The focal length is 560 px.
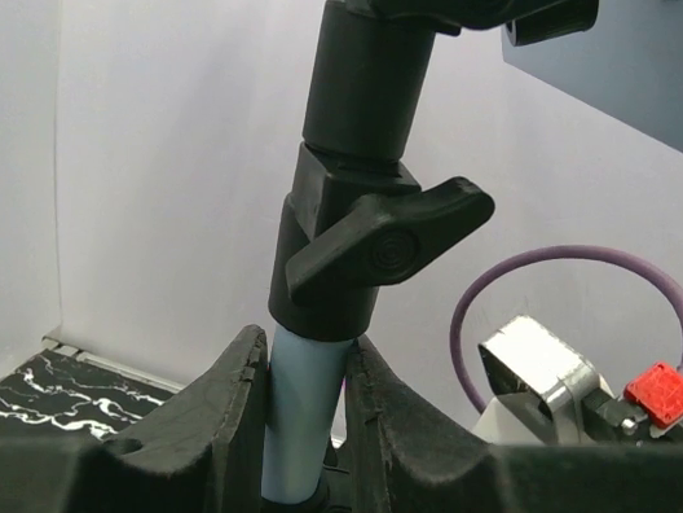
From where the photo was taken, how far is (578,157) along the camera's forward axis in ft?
1.807

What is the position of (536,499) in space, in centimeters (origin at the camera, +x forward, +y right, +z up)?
(3.3, 1.2, -1.4)

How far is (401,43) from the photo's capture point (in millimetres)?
104

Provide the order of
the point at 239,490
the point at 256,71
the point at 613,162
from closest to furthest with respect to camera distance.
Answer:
the point at 239,490
the point at 613,162
the point at 256,71

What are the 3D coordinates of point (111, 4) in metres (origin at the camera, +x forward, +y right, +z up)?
(0.592, -0.246, 0.269)

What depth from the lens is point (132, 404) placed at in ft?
2.105

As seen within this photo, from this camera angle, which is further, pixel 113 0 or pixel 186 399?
pixel 113 0

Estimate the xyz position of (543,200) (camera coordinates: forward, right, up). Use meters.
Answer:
(0.570, 0.201, 0.056)

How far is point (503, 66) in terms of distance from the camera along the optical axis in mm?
540

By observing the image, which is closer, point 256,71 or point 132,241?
point 256,71

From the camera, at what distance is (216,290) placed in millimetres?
680

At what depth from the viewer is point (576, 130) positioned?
544 mm

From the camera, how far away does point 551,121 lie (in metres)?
0.546

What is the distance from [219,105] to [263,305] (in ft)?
0.770

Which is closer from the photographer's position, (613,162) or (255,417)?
(255,417)

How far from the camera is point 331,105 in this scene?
0.111 m

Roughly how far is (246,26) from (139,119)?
164 millimetres

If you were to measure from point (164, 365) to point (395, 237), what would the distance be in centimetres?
69.3

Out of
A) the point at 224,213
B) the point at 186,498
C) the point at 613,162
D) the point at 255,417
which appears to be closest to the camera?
the point at 186,498

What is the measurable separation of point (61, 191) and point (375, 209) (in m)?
0.679

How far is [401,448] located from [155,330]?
2.292 ft

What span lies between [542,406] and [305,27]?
46.6cm

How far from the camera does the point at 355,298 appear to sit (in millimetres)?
121
